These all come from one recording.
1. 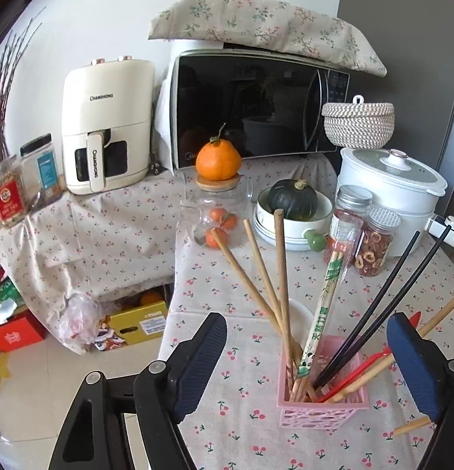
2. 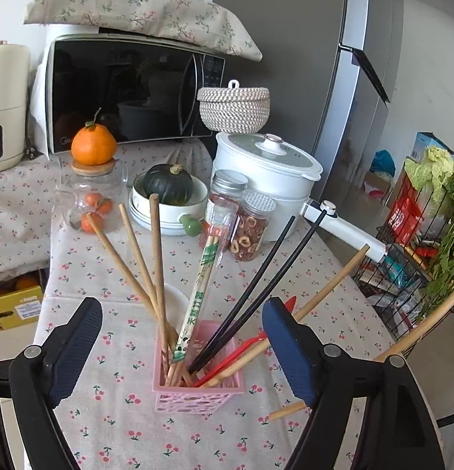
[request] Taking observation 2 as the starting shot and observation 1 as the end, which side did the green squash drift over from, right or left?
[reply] Left.
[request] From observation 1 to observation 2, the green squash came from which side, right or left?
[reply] Right.
